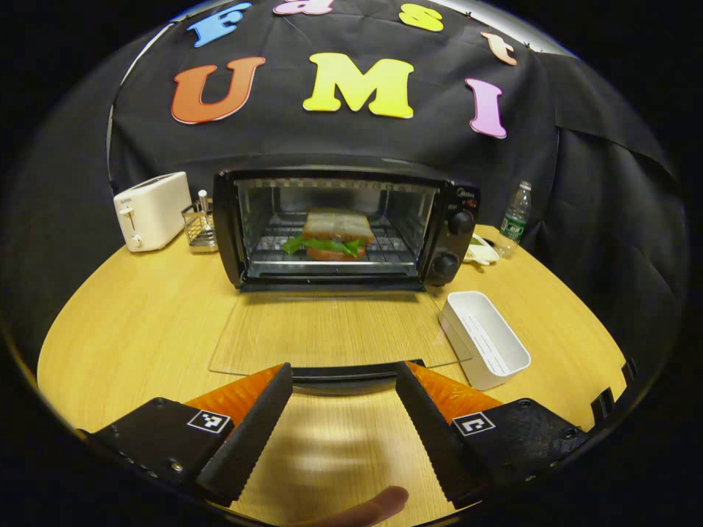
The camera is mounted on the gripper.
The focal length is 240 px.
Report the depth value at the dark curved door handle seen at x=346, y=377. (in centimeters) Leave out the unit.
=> 19.9
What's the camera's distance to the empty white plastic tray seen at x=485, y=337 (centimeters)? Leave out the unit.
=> 26.5
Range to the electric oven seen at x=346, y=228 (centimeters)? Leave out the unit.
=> 33.5
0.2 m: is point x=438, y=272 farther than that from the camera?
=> Yes
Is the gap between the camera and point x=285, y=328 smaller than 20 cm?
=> No
